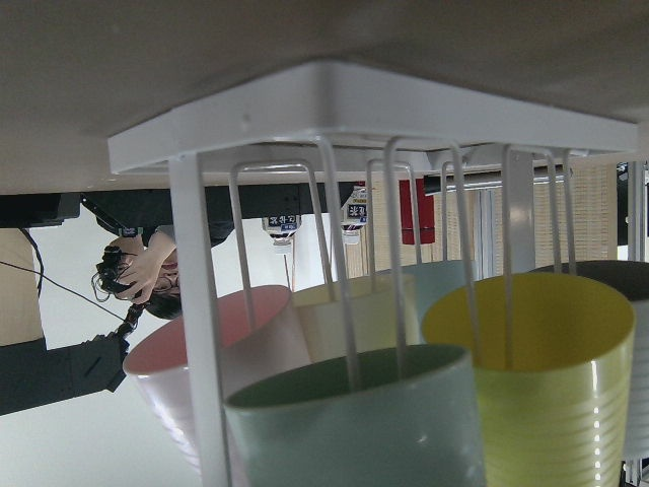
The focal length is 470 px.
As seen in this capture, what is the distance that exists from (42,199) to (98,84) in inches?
20.10

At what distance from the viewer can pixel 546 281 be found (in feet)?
0.672

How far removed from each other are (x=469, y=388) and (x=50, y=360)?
45.94 inches

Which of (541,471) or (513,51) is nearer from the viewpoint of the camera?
(513,51)

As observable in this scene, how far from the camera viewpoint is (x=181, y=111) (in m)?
0.136

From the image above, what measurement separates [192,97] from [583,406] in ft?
0.499

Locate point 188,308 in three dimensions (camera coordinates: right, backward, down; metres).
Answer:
(-0.043, -0.149, 0.020)

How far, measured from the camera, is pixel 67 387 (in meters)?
1.088

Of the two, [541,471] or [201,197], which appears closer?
[201,197]

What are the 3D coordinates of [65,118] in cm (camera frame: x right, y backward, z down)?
(-7.9, -14.3, -3.9)

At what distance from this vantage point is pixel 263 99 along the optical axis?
109mm

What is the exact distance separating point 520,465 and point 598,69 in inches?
5.01

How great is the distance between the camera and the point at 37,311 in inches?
41.29

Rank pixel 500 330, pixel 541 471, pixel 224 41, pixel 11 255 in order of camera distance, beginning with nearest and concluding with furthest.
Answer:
pixel 224 41 < pixel 541 471 < pixel 500 330 < pixel 11 255

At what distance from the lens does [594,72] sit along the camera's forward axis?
4.91 inches

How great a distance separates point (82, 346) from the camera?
1.109m

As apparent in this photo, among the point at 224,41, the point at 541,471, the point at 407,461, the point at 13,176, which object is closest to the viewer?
the point at 224,41

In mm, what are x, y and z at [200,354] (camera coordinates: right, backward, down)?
(-39, -148, 34)

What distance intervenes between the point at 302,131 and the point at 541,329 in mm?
147

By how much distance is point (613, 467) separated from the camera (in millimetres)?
169

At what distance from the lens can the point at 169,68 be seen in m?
0.100

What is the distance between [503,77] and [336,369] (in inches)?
4.37

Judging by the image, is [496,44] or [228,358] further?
[228,358]
